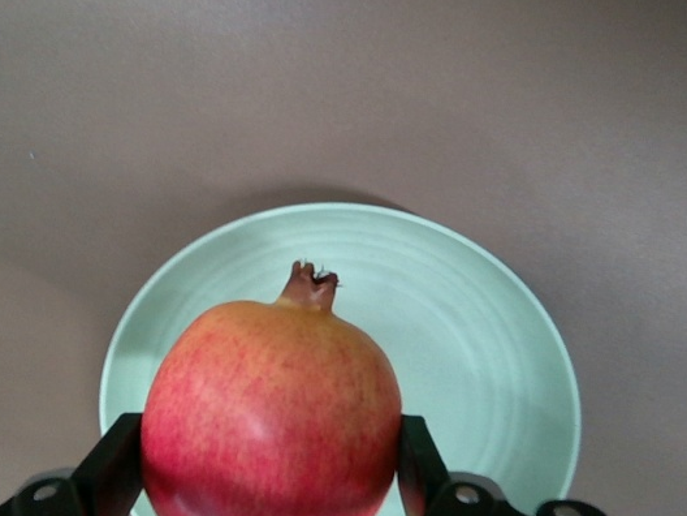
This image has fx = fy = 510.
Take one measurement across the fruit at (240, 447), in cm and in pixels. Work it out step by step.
Real span ≈ 7.3 cm
Edge pixels: (149, 497), (390, 365)
Span in the image = √((390 - 149)² + (497 - 365)²) = 275 px
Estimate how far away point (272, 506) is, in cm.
11.6
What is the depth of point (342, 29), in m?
0.218
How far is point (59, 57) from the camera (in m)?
0.228
